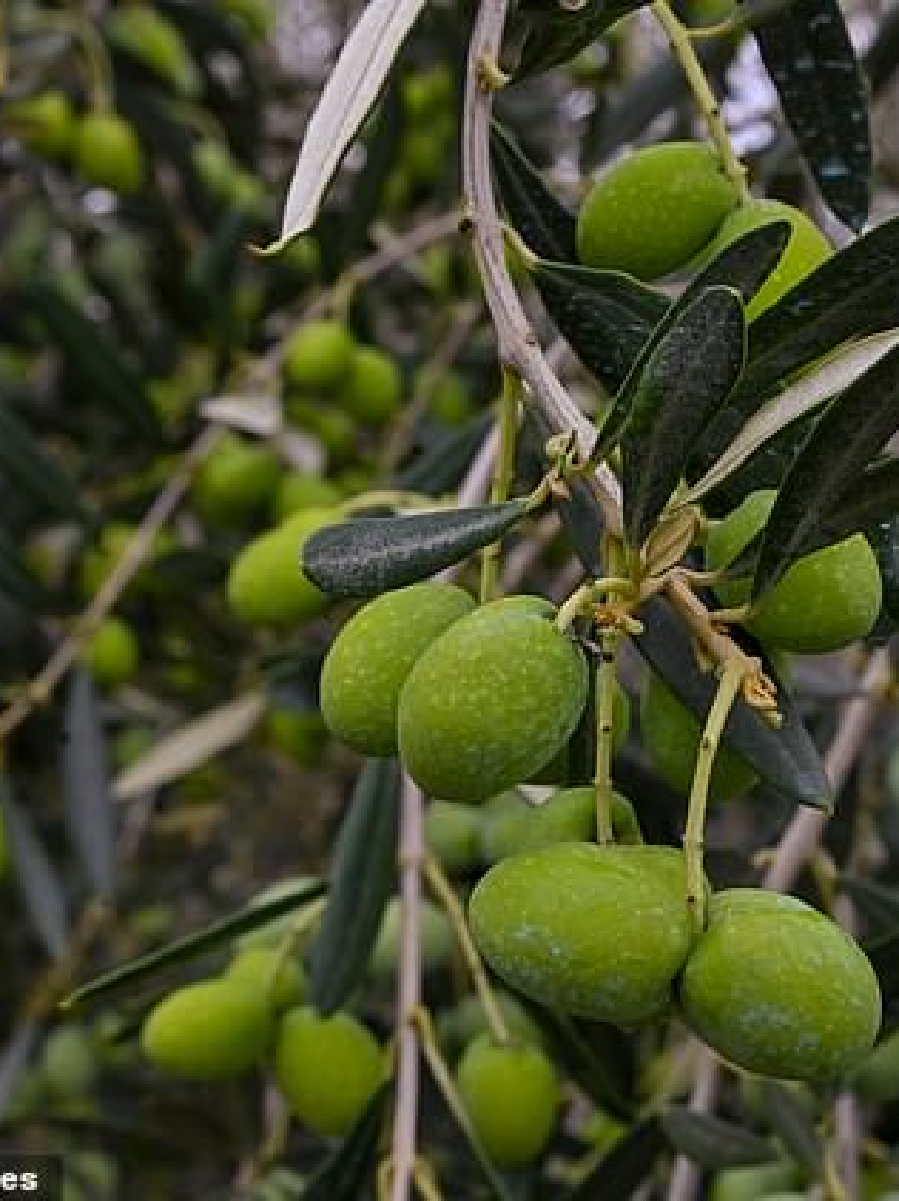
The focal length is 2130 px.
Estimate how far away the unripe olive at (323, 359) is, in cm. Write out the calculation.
Endpoints: (283, 351), (355, 351)
Real size ≈ 1.9 cm
Size in the image = 355 - 283 = 72 px
Depth = focal length · real size / size in the image = 2130 · 1.9 / 72 = 56.2 cm
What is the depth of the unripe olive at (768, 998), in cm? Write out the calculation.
Endpoints: (678, 986), (880, 986)
Real size ≈ 2.3 cm
Size in the image = 880 - 678 = 202 px
Depth = focal length · real size / size in the image = 2130 · 2.3 / 202 = 24.3 cm
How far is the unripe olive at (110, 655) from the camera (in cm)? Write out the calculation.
Endpoints: (110, 616), (110, 686)
Real size ≈ 2.0 cm
Size in the image = 686 - 616 = 70 px
Depth = focal length · real size / size in the image = 2130 · 2.0 / 70 = 60.9 cm
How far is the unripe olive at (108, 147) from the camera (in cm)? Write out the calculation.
Endpoints: (110, 111), (110, 190)
Real size ≈ 2.6 cm
Size in the image = 190 - 111 = 79 px
Depth = focal length · real size / size in the image = 2130 · 2.6 / 79 = 70.1 cm
